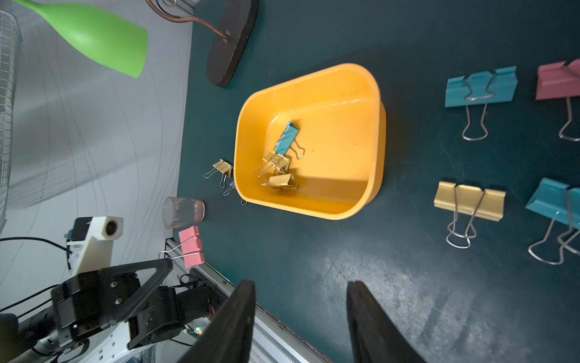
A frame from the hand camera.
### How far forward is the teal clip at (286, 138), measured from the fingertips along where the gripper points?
27.3 cm

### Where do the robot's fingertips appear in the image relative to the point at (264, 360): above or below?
Above

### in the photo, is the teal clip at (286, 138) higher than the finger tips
Yes

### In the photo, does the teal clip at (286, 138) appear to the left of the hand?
Yes

